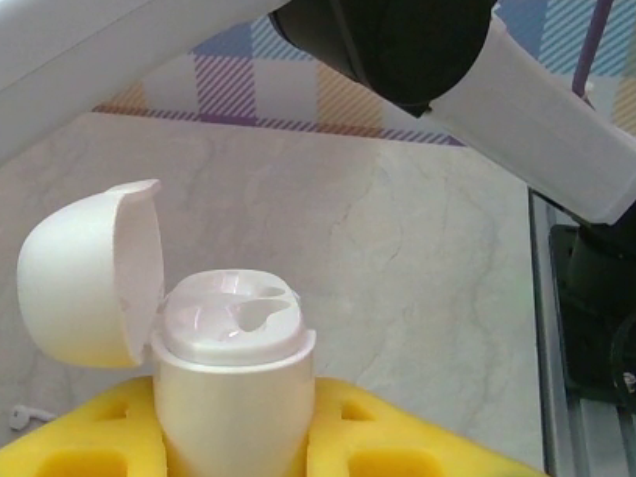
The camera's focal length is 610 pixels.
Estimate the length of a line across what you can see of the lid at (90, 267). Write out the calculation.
Actual size ≈ 2.1 cm
Edge pixels: (90, 197), (90, 365)
Size in pixels = 365 − 197 = 168 px
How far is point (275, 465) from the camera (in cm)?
7.2
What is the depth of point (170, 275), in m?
0.561
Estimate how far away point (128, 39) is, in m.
0.221
